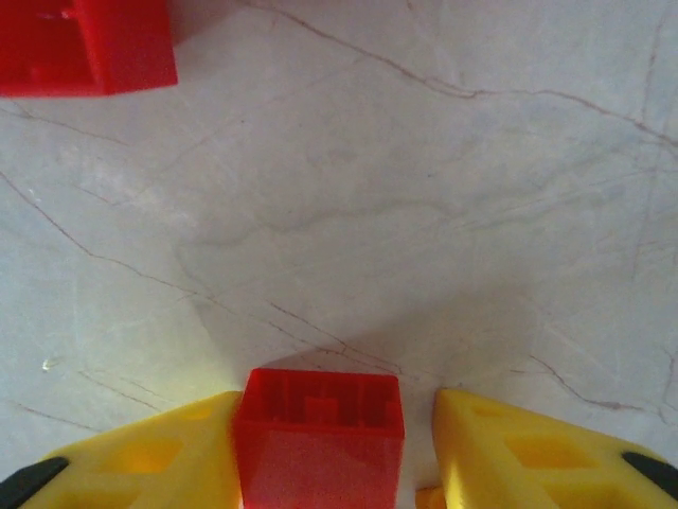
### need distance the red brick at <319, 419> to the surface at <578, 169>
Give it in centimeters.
Roughly 6.5 cm.

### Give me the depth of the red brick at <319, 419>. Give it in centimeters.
The depth is 8.1 cm.

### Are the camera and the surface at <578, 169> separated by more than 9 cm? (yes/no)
no

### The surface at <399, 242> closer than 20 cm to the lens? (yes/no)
yes

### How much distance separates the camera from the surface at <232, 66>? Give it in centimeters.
I'd estimate 6.3 cm.

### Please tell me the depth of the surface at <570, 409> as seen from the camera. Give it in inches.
Somewhere near 3.5 in.

